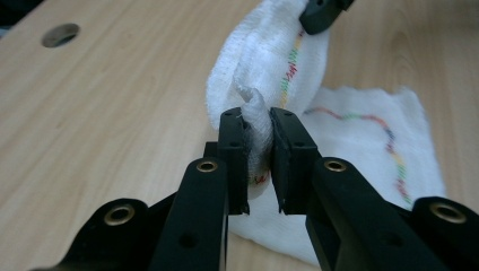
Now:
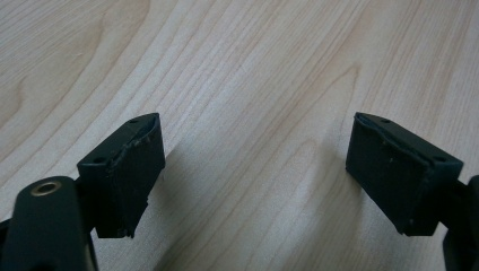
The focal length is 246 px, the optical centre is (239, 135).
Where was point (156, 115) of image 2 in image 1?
on the gripper
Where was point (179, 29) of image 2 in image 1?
out of view
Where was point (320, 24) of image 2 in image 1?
out of view
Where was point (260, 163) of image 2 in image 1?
out of view
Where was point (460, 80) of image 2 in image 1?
out of view
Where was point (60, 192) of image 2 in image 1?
on the gripper
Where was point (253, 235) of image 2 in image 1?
out of view
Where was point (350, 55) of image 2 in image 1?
out of view
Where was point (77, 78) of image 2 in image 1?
out of view
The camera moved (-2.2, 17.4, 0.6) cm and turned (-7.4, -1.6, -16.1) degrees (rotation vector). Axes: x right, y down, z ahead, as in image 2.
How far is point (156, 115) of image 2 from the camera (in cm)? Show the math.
Match in image 1: it moves with the camera, so can't triangulate
Estimated depth: about 9.0 cm
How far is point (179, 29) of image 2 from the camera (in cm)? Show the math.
Match in image 1: out of view, so can't triangulate
Estimated depth: about 13.3 cm
